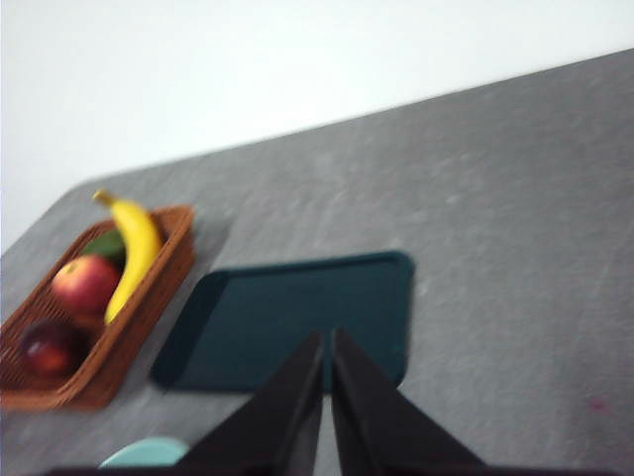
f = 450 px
Q: which direction should the gripper slide sideways so it gets closer to the teal bowl at (161, 450)?
(A) right
(B) left
A: B
Q: Is advancing the gripper 10 centimetres too little to take its fingertips up to the basket at (91, 387)?
(A) Yes
(B) No
A: A
Q: In this image, should the gripper shift left or right to widen the gap between itself and the basket at (91, 387)?
(A) right
(B) left
A: A
